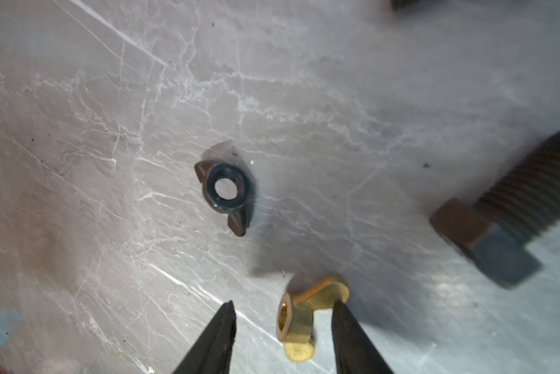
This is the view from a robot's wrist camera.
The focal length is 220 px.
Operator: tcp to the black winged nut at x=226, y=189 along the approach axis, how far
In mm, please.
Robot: 38 mm.
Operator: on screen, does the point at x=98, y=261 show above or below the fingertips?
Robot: Above.
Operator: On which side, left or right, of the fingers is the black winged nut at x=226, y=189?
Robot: Left.
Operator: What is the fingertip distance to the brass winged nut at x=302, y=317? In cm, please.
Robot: 1.0 cm.
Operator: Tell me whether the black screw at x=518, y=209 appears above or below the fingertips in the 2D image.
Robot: Above.
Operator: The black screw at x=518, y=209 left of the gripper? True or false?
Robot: False.
